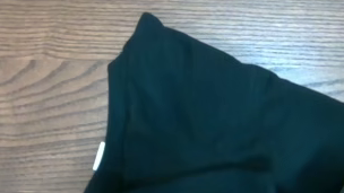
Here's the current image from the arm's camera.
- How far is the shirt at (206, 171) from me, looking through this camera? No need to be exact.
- Around 33 centimeters
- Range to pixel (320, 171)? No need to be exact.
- Around 32 centimeters
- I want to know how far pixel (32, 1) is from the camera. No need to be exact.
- Around 36 centimeters
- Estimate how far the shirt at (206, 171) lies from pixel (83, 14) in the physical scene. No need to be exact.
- Around 19 centimeters
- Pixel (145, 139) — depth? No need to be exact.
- Around 33 centimeters
